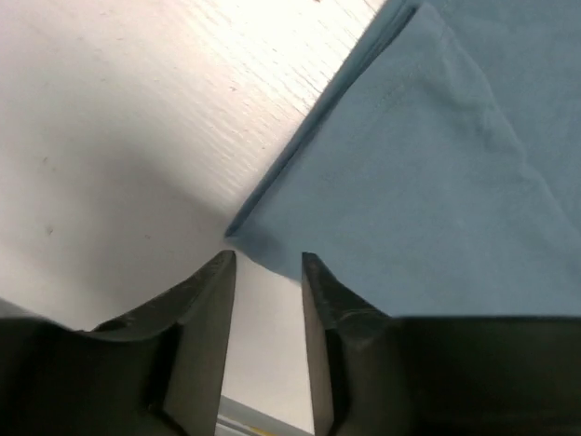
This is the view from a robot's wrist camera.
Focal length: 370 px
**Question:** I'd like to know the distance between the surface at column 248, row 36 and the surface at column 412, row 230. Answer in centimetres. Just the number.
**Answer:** 13.5

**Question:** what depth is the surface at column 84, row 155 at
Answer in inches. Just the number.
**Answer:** 6.4

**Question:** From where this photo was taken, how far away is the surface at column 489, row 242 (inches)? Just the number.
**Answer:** 8.9

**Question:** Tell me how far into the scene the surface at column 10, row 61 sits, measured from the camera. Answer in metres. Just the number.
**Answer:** 0.146

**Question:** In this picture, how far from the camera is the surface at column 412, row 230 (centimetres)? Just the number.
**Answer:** 21.3

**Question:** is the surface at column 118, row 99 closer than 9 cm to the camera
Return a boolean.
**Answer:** false

